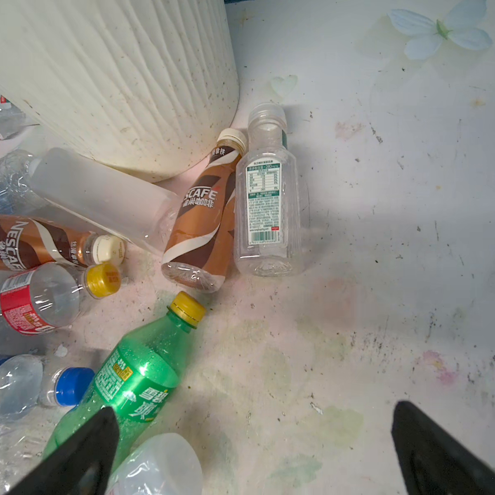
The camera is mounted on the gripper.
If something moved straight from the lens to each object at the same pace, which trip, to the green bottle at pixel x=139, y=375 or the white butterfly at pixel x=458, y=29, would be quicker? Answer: the green bottle
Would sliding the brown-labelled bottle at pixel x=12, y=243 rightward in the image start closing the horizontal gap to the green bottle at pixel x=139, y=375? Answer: yes
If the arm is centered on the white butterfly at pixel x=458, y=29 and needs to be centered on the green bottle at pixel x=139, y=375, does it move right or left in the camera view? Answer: left
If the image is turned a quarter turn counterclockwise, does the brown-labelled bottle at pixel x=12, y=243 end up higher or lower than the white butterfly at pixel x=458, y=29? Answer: lower
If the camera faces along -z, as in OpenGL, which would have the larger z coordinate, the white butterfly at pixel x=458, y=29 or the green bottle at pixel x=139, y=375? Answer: the green bottle
